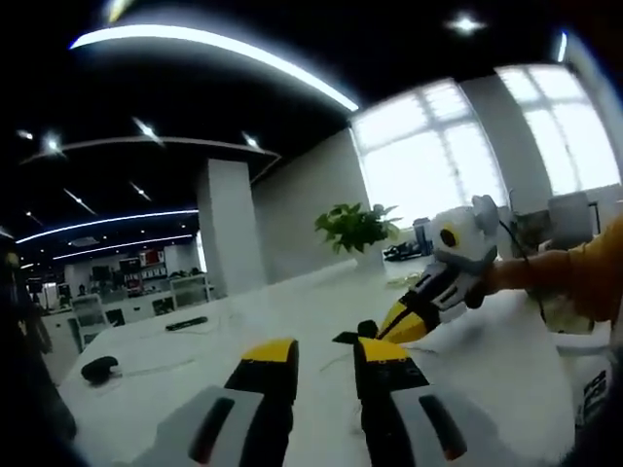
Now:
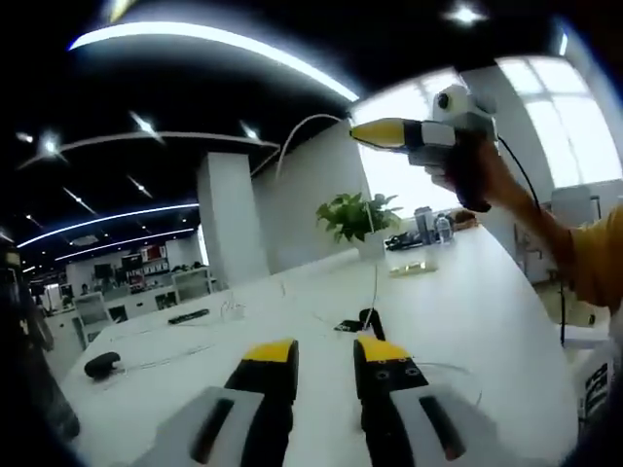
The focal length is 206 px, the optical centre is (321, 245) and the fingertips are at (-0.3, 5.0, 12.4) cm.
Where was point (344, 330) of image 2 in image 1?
[342, 342]
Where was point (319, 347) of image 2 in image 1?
[318, 354]
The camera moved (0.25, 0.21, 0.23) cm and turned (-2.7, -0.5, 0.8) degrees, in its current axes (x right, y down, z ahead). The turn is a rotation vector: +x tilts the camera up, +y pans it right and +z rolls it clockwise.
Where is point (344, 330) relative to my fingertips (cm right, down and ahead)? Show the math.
Match in image 1: (342, 342)
Lens distortion: small
Corrected for the turn = (342, 342) rotated by (2.7, 0.5, -0.8) degrees = (345, 330)
Disparity in x = 345 − 344 = 1 px, too small to triangulate
Depth ≈ 29.8 cm
Right of the camera ≈ 3.4 cm
Down from the camera ≈ 13.0 cm
From the fingertips = (right, down, depth) − fingertips = (3.4, 13.0, 29.8) − (-0.3, 5.0, 12.4) = (3.7, 8.0, 17.4) cm
Between the fingers? no
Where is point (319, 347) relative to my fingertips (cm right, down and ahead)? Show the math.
Match in image 1: (318, 354)
Lens distortion: small
Corrected for the turn = (318, 354) rotated by (2.7, 0.5, -0.8) degrees = (321, 342)
Disparity in y = 342 − 347 = -5 px, too small to triangulate
Depth ≈ 25.7 cm
Right of the camera ≈ -0.3 cm
Down from the camera ≈ 13.9 cm
From the fingertips = (right, down, depth) − fingertips = (-0.3, 13.9, 25.7) − (-0.3, 5.0, 12.4) = (0.0, 8.9, 13.3) cm
Between the fingers? no
